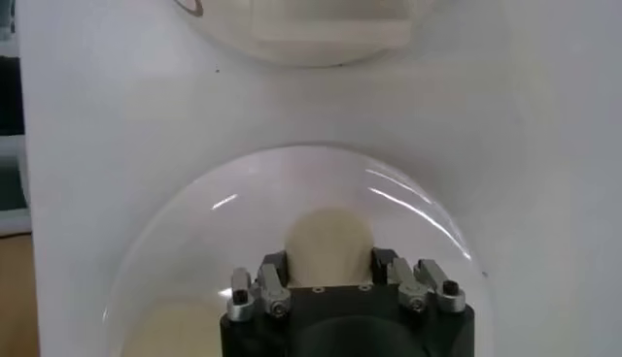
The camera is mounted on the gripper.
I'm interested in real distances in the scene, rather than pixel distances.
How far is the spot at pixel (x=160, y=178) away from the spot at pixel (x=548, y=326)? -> Looks like 39.0 cm.
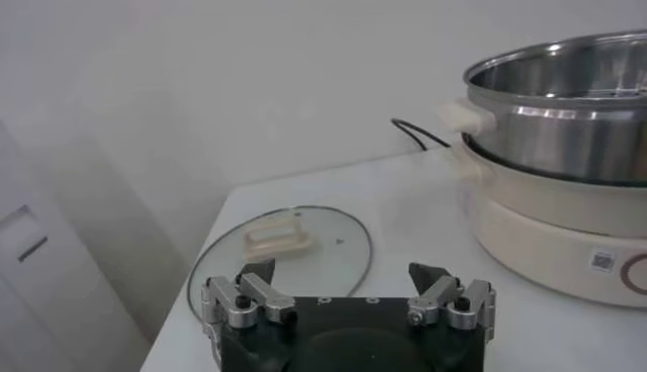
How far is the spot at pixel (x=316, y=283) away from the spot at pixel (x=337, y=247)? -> Looks like 7.8 cm.
